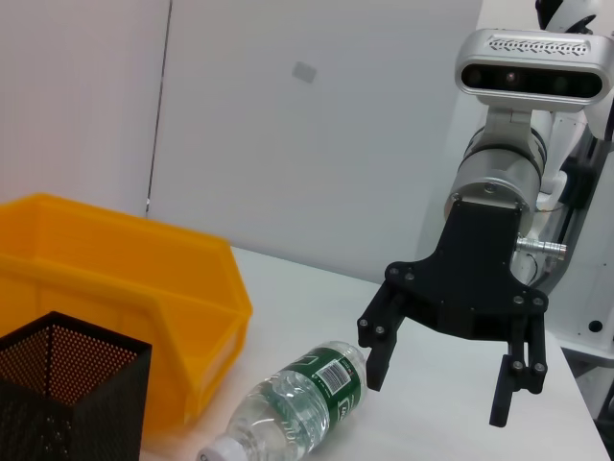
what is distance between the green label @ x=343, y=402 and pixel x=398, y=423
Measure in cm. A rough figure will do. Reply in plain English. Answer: From the green label @ x=343, y=402 to pixel x=398, y=423 it is 9 centimetres.
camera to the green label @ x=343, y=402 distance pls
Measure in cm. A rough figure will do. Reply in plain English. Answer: The photo places the green label @ x=343, y=402 at a depth of 45 centimetres.
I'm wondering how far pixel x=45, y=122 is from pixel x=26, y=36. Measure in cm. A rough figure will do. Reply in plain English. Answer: The distance from pixel x=26, y=36 to pixel x=45, y=122 is 9 centimetres.
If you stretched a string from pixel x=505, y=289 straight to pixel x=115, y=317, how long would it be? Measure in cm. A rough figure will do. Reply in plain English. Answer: A straight line from pixel x=505, y=289 to pixel x=115, y=317 would be 25 centimetres long.
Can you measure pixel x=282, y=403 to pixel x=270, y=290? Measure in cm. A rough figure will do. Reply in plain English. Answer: Pixel x=282, y=403 and pixel x=270, y=290 sit about 32 centimetres from each other.
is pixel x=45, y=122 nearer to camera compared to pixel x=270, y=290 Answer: Yes
